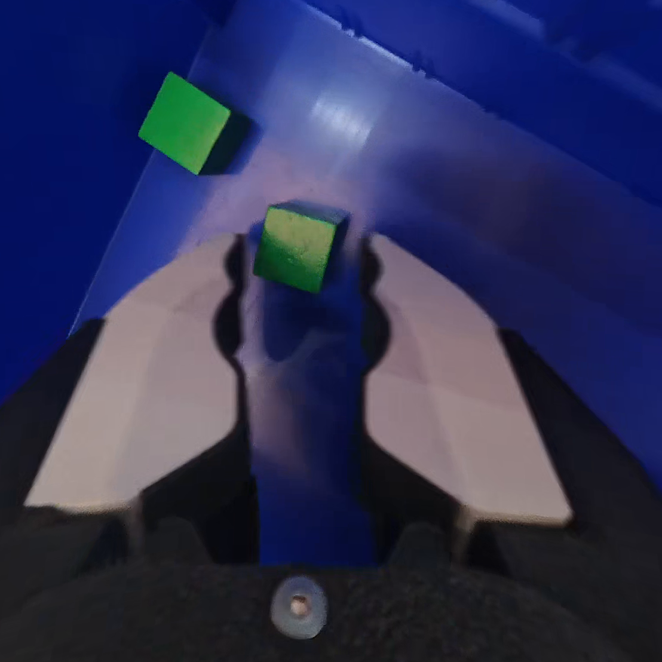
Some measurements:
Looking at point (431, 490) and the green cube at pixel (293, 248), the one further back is the green cube at pixel (293, 248).
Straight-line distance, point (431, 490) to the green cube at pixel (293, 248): 8 cm.
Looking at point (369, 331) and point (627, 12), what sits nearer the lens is point (627, 12).
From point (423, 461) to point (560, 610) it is 2 cm.
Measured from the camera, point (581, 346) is 15 cm away.
